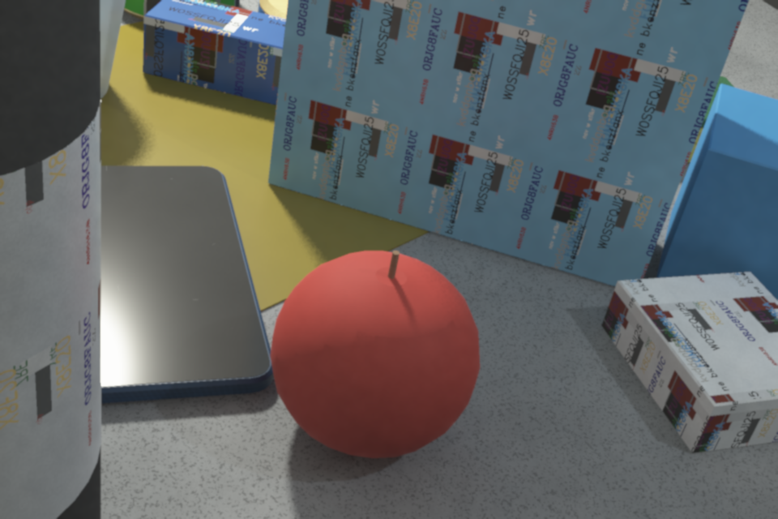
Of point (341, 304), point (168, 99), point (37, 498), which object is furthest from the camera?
point (168, 99)

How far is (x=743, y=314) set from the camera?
44.4cm

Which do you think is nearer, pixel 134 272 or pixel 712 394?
pixel 712 394

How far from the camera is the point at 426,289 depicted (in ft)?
1.151

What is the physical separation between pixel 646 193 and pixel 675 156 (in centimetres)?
2.2

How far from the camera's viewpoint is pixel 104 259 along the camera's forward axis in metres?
0.432

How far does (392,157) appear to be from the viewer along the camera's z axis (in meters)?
0.488

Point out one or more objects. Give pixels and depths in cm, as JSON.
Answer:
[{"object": "box", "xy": [703, 353], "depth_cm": 41.6}]

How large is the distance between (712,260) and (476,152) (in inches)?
4.82

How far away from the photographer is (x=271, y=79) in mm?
577

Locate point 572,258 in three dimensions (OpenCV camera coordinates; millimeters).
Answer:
(88, -1, 489)

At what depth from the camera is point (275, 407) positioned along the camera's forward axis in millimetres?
390

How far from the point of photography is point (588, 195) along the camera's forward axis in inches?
18.49

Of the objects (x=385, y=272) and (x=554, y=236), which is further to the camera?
(x=554, y=236)

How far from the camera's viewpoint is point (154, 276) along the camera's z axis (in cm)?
42.8

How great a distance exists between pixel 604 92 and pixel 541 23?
0.041 metres

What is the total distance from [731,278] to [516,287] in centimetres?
9.7

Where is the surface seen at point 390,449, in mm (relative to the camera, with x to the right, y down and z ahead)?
(0, 65, 350)
